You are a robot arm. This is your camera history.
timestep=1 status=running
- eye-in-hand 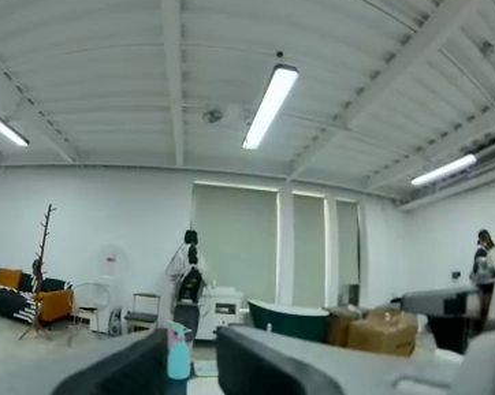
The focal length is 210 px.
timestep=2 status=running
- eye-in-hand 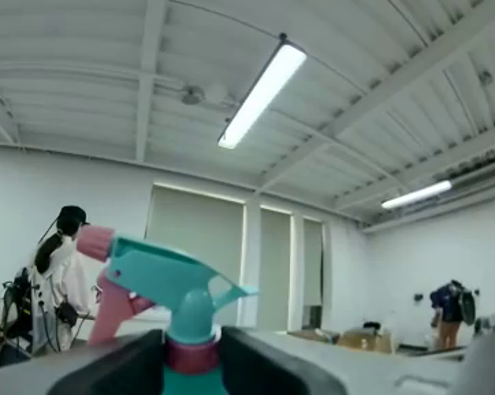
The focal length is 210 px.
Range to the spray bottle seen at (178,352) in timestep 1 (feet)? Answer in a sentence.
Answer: Its depth is about 1.7ft.
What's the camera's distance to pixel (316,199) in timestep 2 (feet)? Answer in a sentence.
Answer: It's about 13.1ft away.
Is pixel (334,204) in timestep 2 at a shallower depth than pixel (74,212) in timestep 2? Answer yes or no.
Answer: no
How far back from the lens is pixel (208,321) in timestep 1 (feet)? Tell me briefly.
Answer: Close to 7.5ft.
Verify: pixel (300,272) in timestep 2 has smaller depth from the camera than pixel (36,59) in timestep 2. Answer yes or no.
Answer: no
